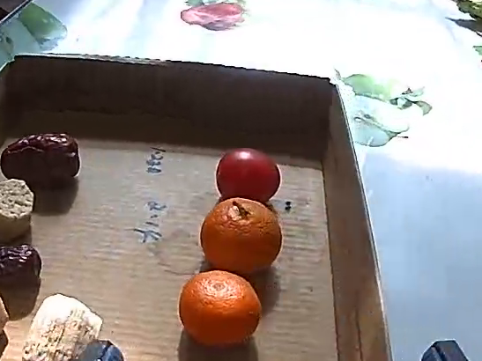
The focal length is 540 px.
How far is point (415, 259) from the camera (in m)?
0.269
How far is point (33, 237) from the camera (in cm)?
24.5
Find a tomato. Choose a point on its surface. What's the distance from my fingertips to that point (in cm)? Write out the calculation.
Where the fingertips would meet: at (272, 347), depth ≈ 13.1 cm
Tomato: at (248, 174), depth ≈ 26.2 cm
Ahead = object depth - fingertip depth = 26.2 - 13.1 = 13.1 cm
Right of the fingertips ≈ -1.2 cm
Down from the fingertips ≈ -5.0 cm
Straight-line distance = √(ahead² + right² + down²) = √(13.1² + (-1.2)² + (-5.0)²) = 14.1 cm
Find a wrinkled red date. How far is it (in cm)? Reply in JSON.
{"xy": [43, 158], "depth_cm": 25.7}
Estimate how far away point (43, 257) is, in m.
0.237
